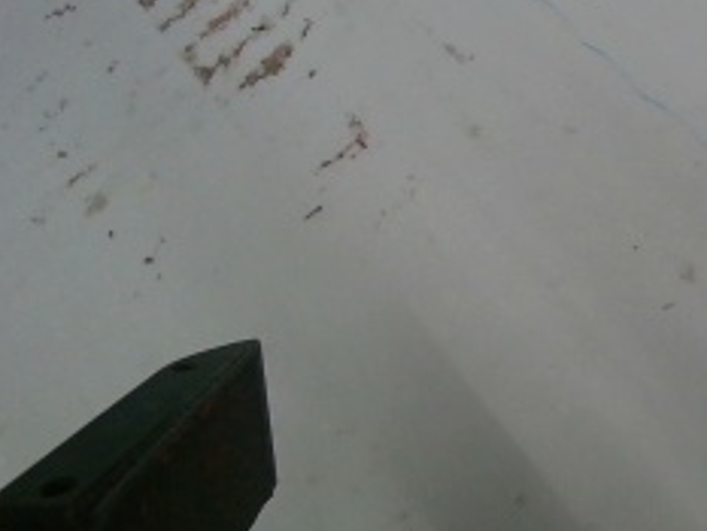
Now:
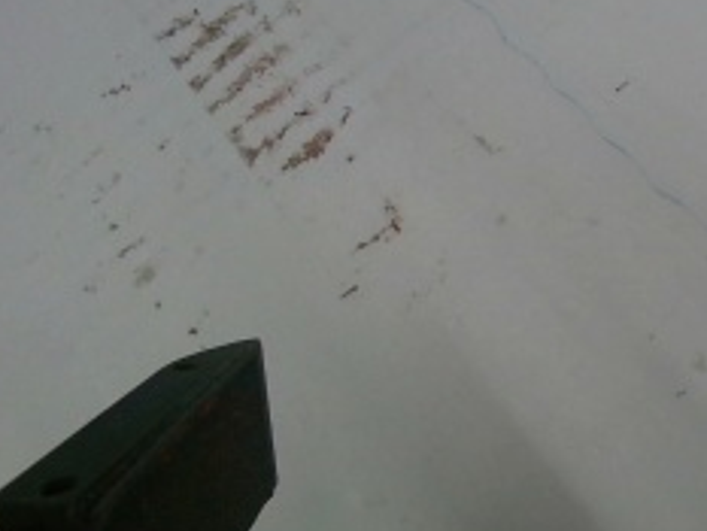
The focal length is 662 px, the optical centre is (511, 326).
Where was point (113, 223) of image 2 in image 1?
[62, 150]
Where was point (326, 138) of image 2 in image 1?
[285, 53]
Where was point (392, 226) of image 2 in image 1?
[358, 142]
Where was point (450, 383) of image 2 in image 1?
[422, 304]
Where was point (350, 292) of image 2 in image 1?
[314, 213]
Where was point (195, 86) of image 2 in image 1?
[145, 4]
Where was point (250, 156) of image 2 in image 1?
[205, 75]
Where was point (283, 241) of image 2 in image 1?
[242, 162]
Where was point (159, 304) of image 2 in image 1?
[112, 234]
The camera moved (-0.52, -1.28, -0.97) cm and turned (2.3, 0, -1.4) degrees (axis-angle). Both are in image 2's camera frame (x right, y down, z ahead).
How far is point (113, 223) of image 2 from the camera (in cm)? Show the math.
Match in image 1: (62, 150)
Lens distortion: small
With the camera's turn undone = (62, 150) rotated by (-2.3, 0, 1.4) degrees = (71, 167)
Disparity in y = 167 - 223 = -56 px
Pixels from centre = 167 - 326 = -159 px
Depth = (focal length · move down - pixels from centre · move ahead) / disparity = (662 · (-1.28) - (-159) · (-0.97)) / (-56) = (-847.36 - 154.23) / (-56) = -1001.59 / (-56) = 17.9 cm
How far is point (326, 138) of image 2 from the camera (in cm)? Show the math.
Match in image 1: (285, 53)
Lens distortion: small
With the camera's turn undone = (285, 53) rotated by (-2.3, 0, 1.4) degrees = (295, 78)
Disparity in y = 78 - 138 = -60 px
Pixels from centre = 78 - 326 = -248 px
Depth = (focal length · move down - pixels from centre · move ahead) / disparity = (662 · (-1.28) - (-248) · (-0.97)) / (-60) = (-847.36 - 240.56) / (-60) = -1087.92 / (-60) = 18.1 cm
